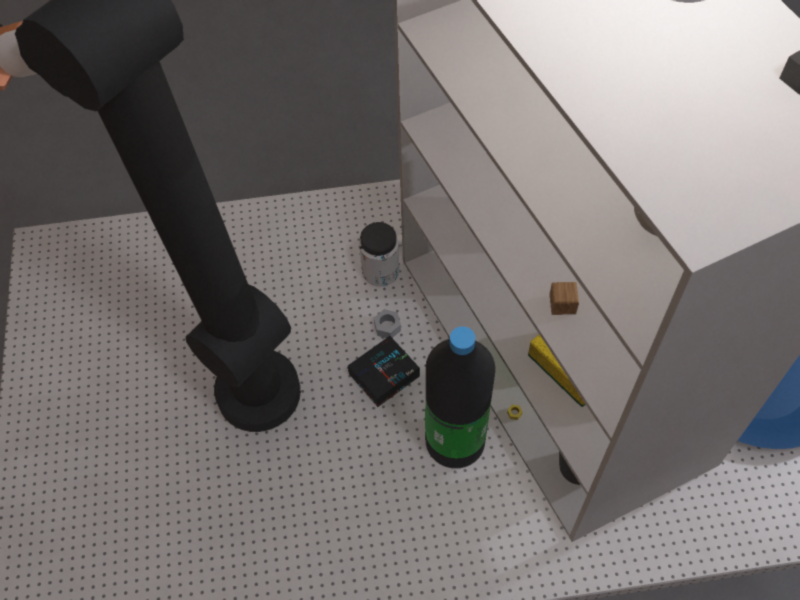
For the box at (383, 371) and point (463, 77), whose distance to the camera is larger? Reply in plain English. The box at (383, 371).
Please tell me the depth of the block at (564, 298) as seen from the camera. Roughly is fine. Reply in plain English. It's about 1.1m away.
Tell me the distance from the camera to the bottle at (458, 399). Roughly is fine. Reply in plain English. Somewhere near 1.2m.
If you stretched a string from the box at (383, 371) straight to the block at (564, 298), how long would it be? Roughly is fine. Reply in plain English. Roughly 0.4m in a straight line.
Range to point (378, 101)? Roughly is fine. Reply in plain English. Estimated at 2.8m.
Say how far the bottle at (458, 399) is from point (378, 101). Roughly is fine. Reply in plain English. The distance is about 1.8m.
